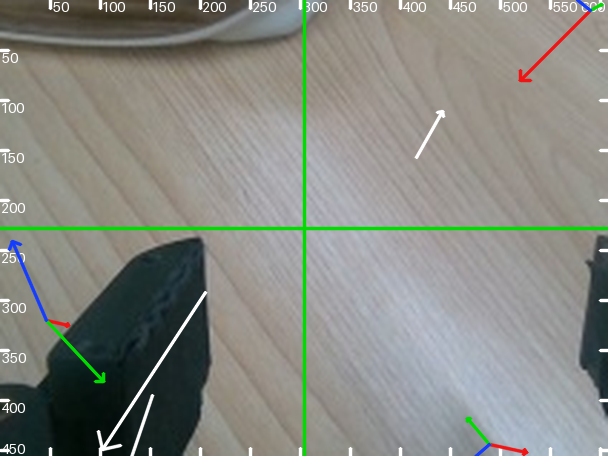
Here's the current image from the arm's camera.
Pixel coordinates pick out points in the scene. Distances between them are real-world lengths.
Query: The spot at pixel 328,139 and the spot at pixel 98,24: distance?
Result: 0.092 m
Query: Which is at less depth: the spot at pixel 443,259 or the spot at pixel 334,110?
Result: The spot at pixel 443,259
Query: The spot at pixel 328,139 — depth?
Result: 0.196 m
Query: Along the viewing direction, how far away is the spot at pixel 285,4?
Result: 0.208 m
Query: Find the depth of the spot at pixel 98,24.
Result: 0.221 m
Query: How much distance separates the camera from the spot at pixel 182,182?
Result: 0.194 m
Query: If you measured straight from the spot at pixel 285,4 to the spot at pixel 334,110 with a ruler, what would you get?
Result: 0.040 m
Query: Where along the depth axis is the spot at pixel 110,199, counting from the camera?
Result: 0.194 m
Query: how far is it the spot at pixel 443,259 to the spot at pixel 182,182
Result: 0.082 m
